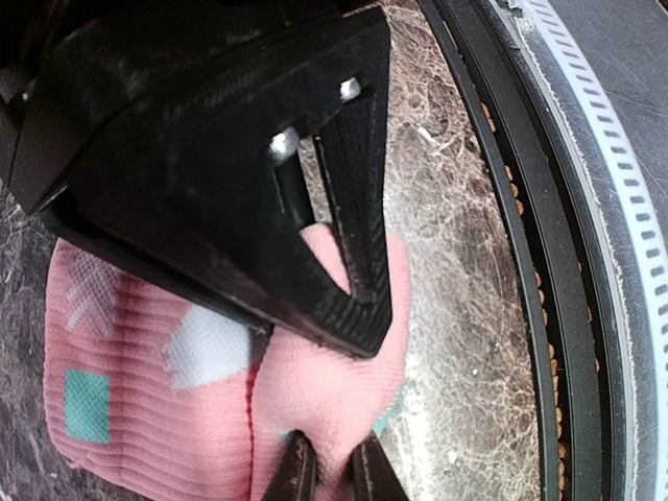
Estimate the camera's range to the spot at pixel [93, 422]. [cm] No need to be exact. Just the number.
8
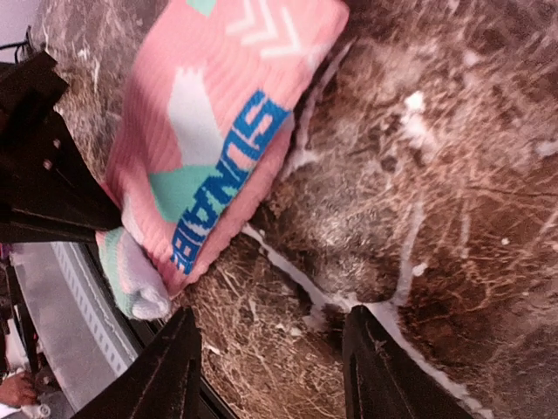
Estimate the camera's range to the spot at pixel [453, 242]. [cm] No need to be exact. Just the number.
8
